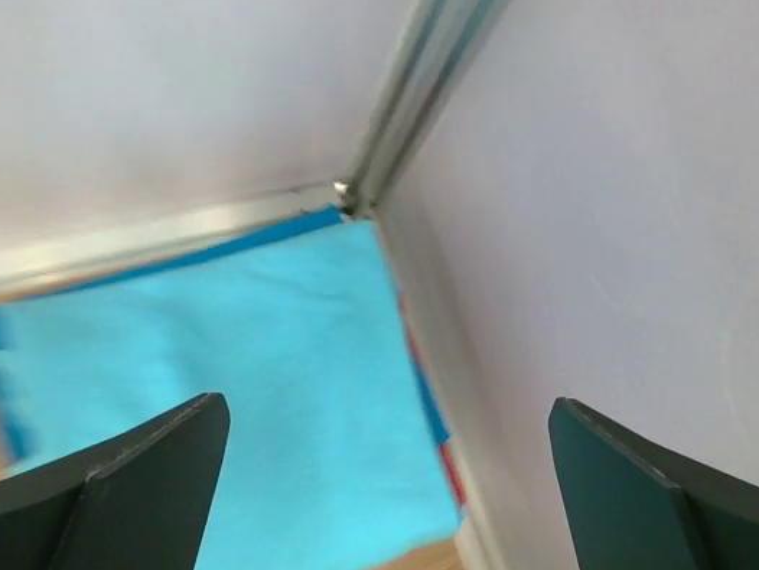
The left/right displacement of the turquoise cloth at pixel x=287, y=326 relative to the tool tip is 6cm left.
Depth-wise, along the approach, the turquoise cloth at pixel x=287, y=326 lies in front of the fingers by 14cm.
